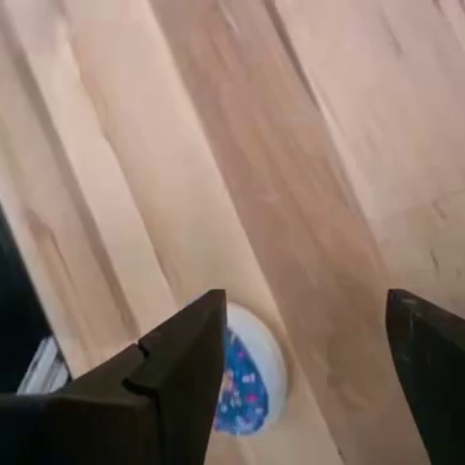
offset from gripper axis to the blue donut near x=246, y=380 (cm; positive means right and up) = (-2, -4)
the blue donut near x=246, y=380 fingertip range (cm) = 5
